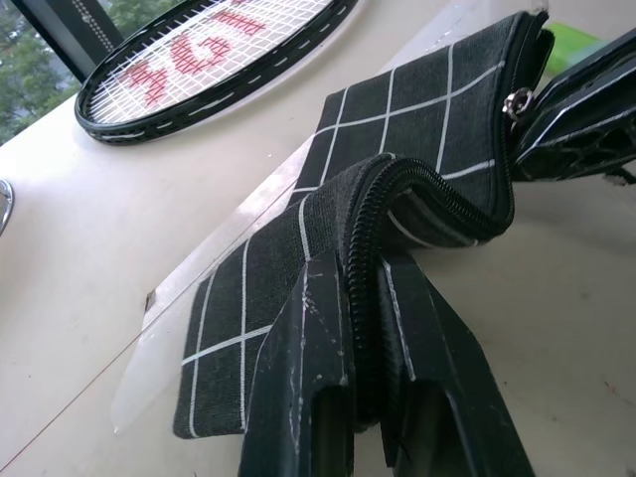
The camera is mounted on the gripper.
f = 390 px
* **estimated depth of the spot at (347, 20) (inches):** 13.9
* **estimated depth of the spot at (261, 60) (inches):** 12.4
* **estimated depth of the spot at (325, 261) (inches):** 3.0
* **estimated depth of the spot at (392, 183) (inches):** 3.5
* **estimated depth of the spot at (361, 47) (inches):** 12.6
